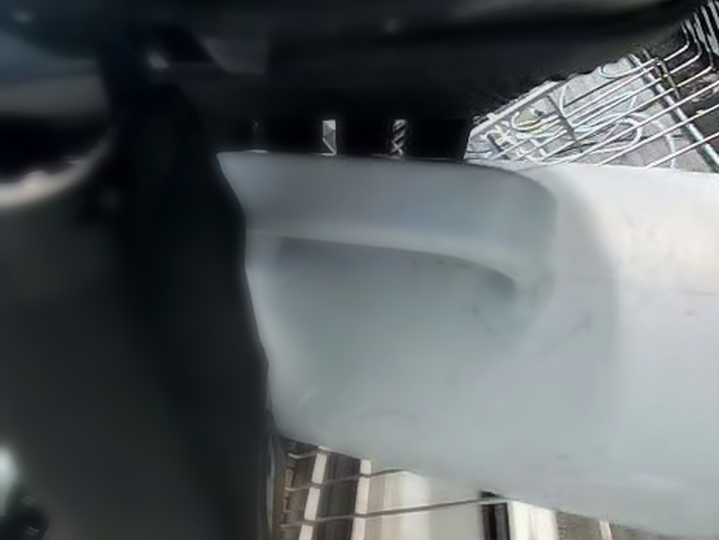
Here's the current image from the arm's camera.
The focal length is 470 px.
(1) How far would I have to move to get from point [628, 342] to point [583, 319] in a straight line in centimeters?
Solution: 0.8
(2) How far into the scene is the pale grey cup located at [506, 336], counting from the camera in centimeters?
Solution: 8.7
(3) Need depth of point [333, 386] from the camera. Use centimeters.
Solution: 9.3
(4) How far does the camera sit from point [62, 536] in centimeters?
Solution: 6.8
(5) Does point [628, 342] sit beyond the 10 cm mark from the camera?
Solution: No.
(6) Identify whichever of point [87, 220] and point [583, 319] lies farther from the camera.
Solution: point [583, 319]
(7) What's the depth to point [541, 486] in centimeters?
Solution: 9.1
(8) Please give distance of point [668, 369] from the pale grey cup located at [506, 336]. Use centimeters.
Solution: 2.7
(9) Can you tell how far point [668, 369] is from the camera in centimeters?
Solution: 8.4
